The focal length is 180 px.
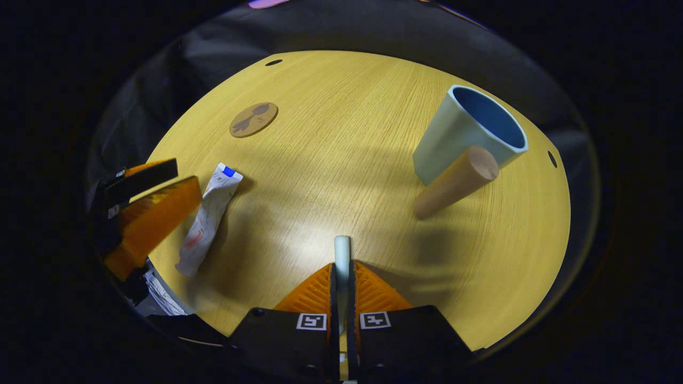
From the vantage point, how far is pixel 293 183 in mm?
171

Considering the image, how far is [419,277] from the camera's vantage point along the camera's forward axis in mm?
132

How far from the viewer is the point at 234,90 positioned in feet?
0.893

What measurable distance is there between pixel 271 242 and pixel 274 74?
40.1 cm

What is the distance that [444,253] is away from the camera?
0.452ft

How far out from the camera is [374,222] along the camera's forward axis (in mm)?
153

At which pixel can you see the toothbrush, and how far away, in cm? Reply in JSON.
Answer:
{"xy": [341, 250], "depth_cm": 13.9}

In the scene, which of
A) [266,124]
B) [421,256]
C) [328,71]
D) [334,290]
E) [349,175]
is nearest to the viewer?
[334,290]

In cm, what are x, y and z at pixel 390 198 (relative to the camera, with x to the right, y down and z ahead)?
(4.6, 0.3, 16.1)

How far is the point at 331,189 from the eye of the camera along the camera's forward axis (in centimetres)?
16.6

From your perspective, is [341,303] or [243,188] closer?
[341,303]

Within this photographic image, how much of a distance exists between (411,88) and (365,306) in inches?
13.61

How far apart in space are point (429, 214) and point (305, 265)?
121mm

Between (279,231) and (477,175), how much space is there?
162mm

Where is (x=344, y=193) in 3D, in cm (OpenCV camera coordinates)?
(0.2, -0.3, 16.4)

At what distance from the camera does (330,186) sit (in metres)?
0.168

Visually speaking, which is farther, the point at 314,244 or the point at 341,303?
the point at 314,244

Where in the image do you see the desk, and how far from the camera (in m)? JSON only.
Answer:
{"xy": [331, 160], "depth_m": 0.178}

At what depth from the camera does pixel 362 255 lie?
0.143 metres
